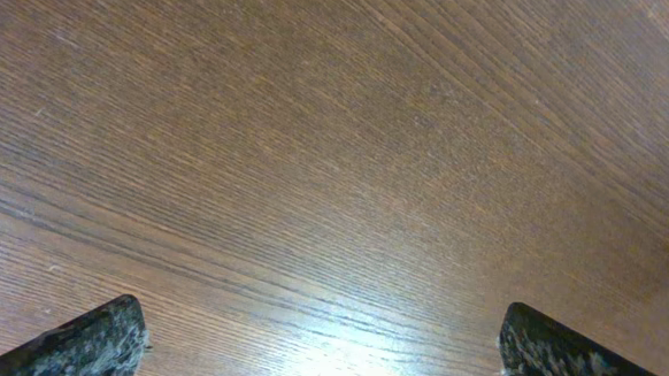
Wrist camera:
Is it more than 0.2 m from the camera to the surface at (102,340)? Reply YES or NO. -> NO
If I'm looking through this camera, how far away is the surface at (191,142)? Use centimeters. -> It's 18.1 cm away.
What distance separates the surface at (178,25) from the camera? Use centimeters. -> Its depth is about 16.9 cm.
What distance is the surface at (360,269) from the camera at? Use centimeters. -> Looks like 22.4 cm.
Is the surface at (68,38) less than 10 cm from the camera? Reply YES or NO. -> NO
